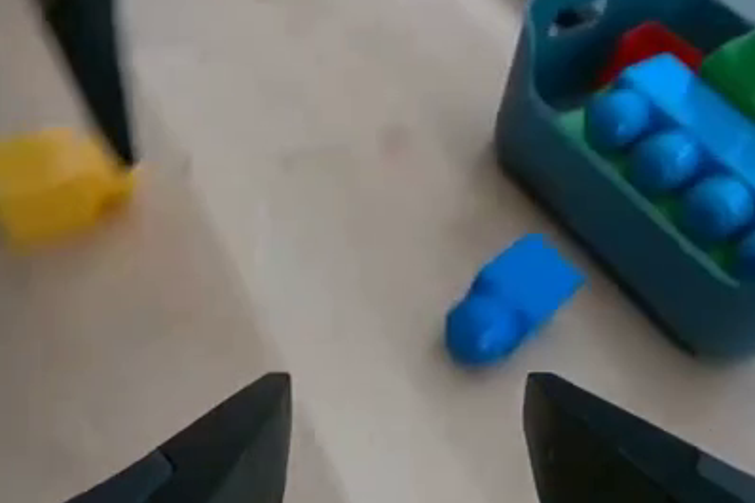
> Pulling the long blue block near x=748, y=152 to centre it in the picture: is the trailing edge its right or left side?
Right
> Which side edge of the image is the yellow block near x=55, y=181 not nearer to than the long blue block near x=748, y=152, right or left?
Right
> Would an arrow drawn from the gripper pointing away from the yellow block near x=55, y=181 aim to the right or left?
Right
